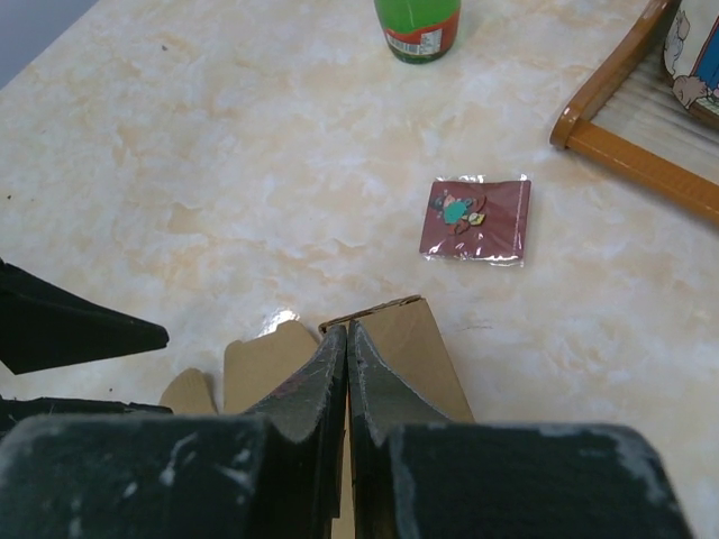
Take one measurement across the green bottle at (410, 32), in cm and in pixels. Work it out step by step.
Real span ~ 5.9 cm
Edges: (384, 32), (456, 32)
Apparent span = 456 - 384 = 72 px
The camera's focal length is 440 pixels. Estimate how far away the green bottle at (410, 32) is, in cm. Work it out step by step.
Distance from the camera = focal length * real span / apparent span = 440 * 5.9 / 72 = 36.1 cm
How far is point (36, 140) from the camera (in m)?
0.447
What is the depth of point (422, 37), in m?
0.345
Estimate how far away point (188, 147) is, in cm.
39.9
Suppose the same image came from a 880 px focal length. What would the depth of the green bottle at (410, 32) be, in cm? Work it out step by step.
Distance from the camera = focal length * real span / apparent span = 880 * 5.9 / 72 = 72.1 cm
